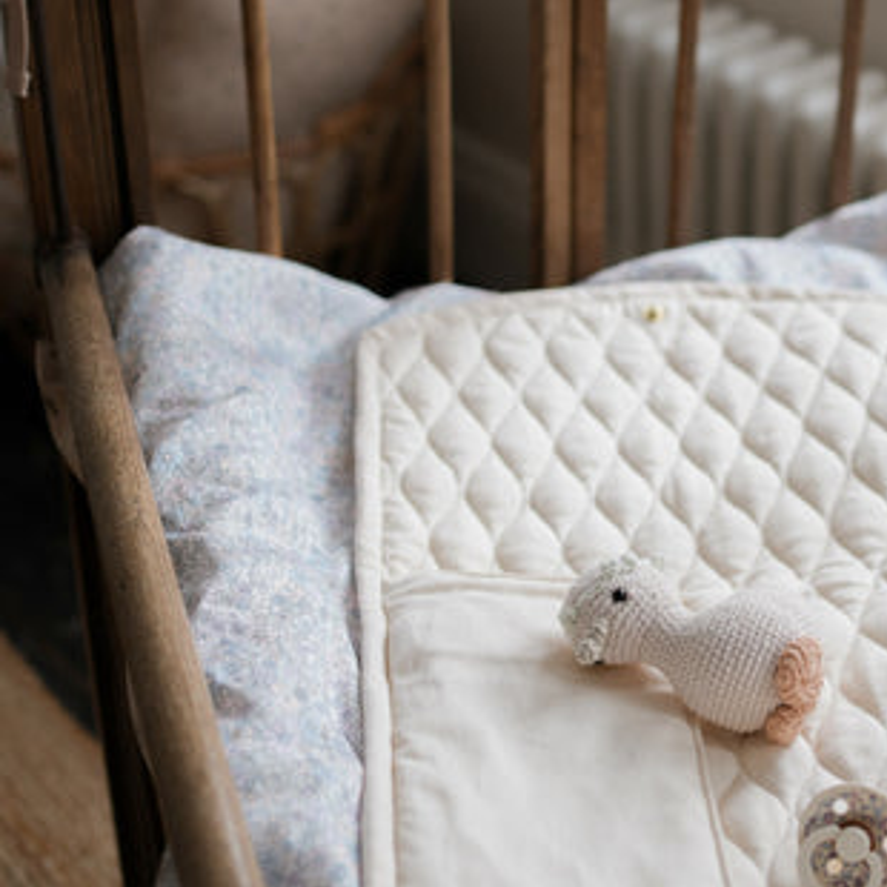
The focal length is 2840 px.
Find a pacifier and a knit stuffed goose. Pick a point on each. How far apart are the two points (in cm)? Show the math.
Pacifier: at (851, 845), depth ≈ 96.4 cm
Knit stuffed goose: at (702, 648), depth ≈ 101.6 cm
Difference in the image plane ≈ 8.3 cm
Depth difference = 101.6 − 96.4 = 5.2 cm
Straight-line distance = √(difference in the image plane² + depth difference²) = √(8.3² + 5.2²) = 9.8 cm
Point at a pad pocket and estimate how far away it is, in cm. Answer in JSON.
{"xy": [545, 788], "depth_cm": 99.3}
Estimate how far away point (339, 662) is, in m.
1.025
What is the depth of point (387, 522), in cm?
109.4
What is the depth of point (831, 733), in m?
1.023
